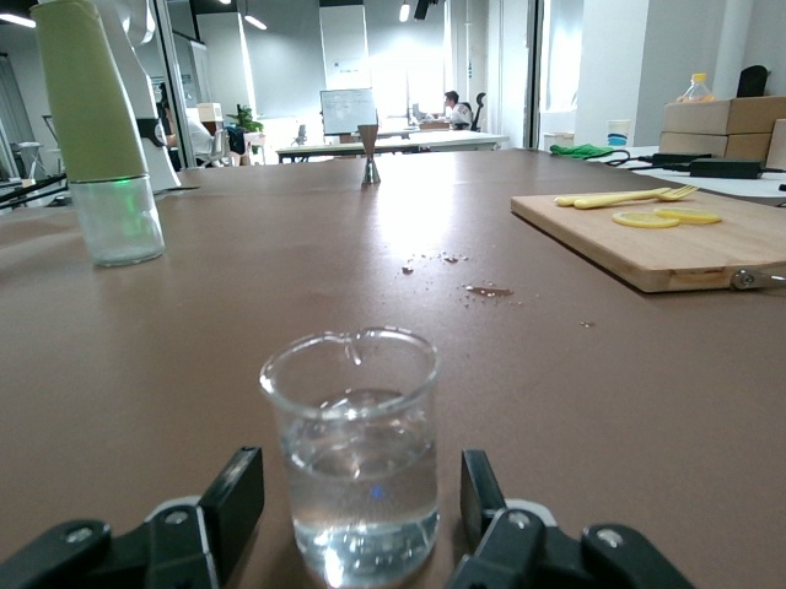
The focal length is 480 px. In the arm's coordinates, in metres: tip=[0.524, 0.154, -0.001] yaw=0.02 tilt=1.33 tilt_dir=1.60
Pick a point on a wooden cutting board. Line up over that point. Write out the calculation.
Wooden cutting board: pixel (685, 257)
Spot straight below the gripper: (367, 491)
Error right in the picture ≈ 0.225 m
Error up in the picture ≈ 0.197 m
Picture right, in the arm's axes = (cos(yaw), sin(yaw)) = (cos(0.02), sin(0.02)) = (1.000, 0.020)
Picture up, in the arm's axes = (-sin(yaw), cos(yaw)) = (-0.020, 1.000)
Move = error right · picture right + error up · picture up = 0.225 · (1.000, 0.020) + 0.197 · (-0.020, 1.000) = (0.221, 0.202) m
New position = tip + move = (0.524, 0.154) + (0.221, 0.202) = (0.745, 0.356) m
Length of the move = √(0.221² + 0.202²) = 0.299 m
Lined up already (within 0.02 m)? 0.299 ≥ 0.02, so no
